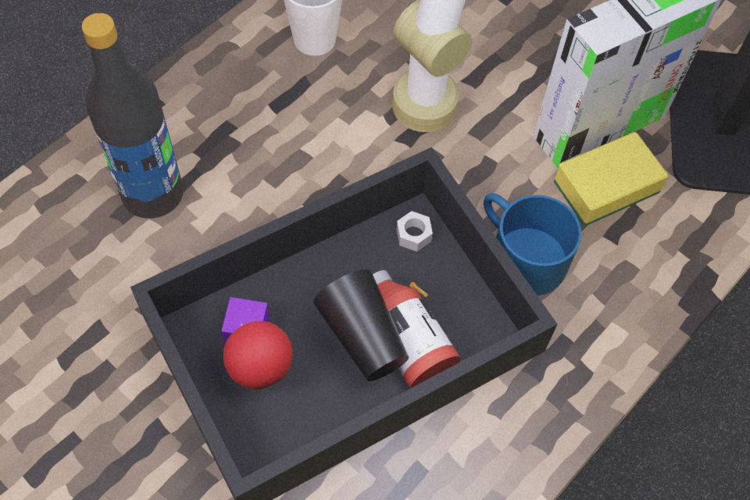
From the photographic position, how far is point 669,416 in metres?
1.842

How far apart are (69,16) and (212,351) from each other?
4.696 ft

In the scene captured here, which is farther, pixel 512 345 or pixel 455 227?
pixel 455 227

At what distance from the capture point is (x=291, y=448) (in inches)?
41.38

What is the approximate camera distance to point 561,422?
107.6cm

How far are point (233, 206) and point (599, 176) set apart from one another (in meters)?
0.445

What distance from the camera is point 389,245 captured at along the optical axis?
117.2 cm

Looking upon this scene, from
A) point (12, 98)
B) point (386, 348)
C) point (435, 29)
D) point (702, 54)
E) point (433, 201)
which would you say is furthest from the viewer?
point (12, 98)

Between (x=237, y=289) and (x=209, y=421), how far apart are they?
0.197 meters

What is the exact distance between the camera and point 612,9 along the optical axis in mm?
1070

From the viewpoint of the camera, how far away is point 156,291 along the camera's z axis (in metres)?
1.067

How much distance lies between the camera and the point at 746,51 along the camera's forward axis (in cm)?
116.8

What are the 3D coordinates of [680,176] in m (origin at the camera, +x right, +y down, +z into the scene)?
(0.380, -0.092, 1.222)

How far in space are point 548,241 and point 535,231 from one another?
0.064 ft

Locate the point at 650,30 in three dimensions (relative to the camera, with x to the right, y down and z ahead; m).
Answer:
(0.297, -0.237, 1.058)

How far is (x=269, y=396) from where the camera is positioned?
107.8 centimetres

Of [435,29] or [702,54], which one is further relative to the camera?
[702,54]
